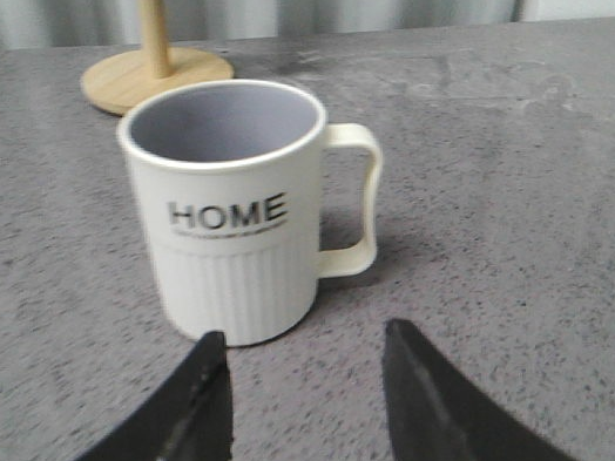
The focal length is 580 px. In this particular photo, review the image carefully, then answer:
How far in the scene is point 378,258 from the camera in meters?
0.32

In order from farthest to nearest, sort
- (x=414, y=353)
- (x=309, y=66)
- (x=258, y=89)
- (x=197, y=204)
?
(x=309, y=66) → (x=258, y=89) → (x=197, y=204) → (x=414, y=353)

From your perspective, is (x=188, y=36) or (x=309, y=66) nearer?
(x=309, y=66)

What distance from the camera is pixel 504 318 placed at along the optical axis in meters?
0.28

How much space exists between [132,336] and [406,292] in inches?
5.28

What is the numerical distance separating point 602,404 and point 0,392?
24.6cm

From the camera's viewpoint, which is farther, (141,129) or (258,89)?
(258,89)

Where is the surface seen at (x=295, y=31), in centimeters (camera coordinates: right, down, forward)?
(-1.4, -23.3, 66.7)

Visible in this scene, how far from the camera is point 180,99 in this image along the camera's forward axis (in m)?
0.26

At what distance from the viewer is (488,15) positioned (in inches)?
25.64

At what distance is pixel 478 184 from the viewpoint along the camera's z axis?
373mm

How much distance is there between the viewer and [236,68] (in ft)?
1.78

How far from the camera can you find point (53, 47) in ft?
1.94

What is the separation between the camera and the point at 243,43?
1.972ft

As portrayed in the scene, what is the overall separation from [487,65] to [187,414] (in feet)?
1.73

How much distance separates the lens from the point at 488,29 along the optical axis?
0.62m

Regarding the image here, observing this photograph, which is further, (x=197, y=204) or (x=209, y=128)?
(x=209, y=128)

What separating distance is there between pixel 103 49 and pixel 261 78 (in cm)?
18.5

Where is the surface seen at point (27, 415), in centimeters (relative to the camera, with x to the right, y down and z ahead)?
(-11.2, 7.4, 23.5)

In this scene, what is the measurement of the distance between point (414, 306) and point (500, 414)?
0.675 feet

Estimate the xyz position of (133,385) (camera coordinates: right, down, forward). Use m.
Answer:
(-0.074, 0.065, 0.247)

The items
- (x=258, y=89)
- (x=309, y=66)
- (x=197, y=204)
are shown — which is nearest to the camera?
(x=197, y=204)

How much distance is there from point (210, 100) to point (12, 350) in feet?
0.47
